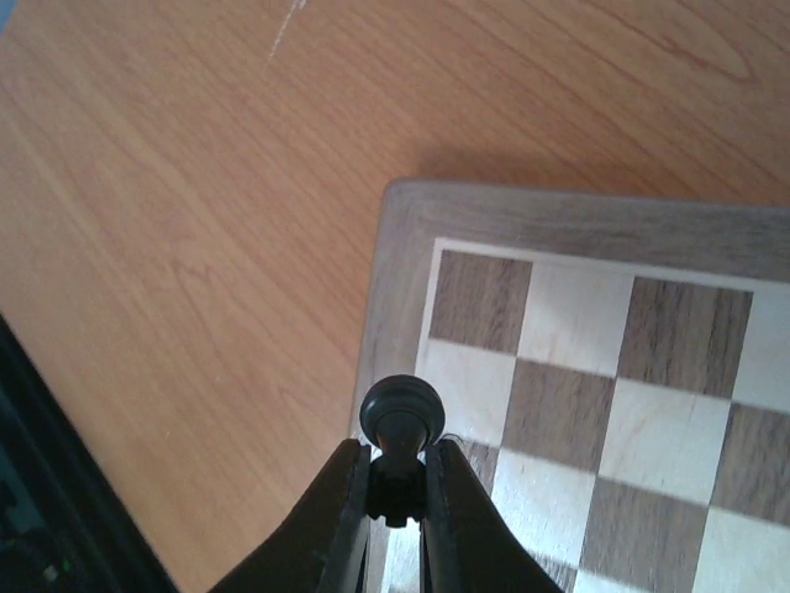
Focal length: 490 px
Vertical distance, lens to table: 7.1 inches.
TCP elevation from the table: 3.7 inches.
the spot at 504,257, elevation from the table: 1.0 inches.
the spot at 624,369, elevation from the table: 1.0 inches.
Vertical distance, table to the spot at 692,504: 1.0 inches.
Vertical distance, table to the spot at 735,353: 1.0 inches.
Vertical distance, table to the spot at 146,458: 0.0 inches.
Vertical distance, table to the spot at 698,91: 0.0 inches.
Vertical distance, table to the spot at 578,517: 1.0 inches.
